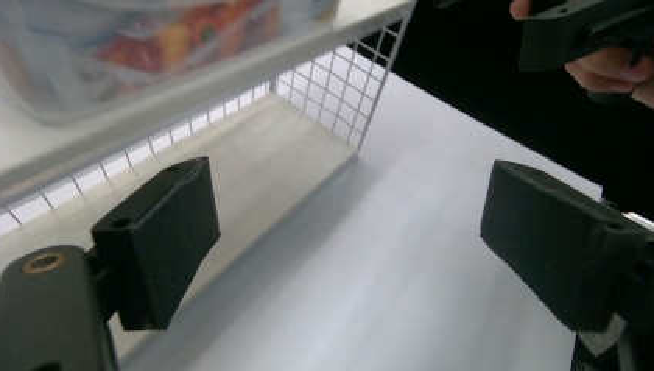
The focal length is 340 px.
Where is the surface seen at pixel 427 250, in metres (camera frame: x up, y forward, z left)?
(-0.072, 0.374, -0.111)

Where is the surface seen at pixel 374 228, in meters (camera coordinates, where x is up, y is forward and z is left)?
(-0.048, 0.379, -0.053)

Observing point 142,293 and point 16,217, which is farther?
point 16,217

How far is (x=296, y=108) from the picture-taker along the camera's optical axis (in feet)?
1.539

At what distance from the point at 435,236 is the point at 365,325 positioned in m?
0.139

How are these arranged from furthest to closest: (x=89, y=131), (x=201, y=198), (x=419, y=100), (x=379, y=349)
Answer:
(x=419, y=100) → (x=379, y=349) → (x=89, y=131) → (x=201, y=198)

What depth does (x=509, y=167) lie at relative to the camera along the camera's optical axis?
96mm

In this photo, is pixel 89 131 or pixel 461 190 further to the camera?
pixel 461 190

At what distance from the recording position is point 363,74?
56.9cm

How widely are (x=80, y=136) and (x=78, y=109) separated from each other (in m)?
0.010

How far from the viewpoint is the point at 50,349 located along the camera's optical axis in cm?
4.8

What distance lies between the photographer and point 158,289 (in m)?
0.076

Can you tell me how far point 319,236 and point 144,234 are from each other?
29.2cm

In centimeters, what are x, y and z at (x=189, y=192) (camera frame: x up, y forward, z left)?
(-0.2, 8.9, 3.6)

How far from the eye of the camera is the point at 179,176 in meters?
0.088

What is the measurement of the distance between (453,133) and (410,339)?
1.088ft

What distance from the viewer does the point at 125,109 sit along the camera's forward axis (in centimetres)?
14.2

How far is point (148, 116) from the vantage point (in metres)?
0.148

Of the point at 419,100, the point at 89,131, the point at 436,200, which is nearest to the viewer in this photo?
the point at 89,131

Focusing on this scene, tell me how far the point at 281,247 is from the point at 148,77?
22.6cm

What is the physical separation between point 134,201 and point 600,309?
0.352 ft

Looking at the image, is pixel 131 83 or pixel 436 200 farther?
pixel 436 200

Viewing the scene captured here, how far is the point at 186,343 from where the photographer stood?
0.882 feet
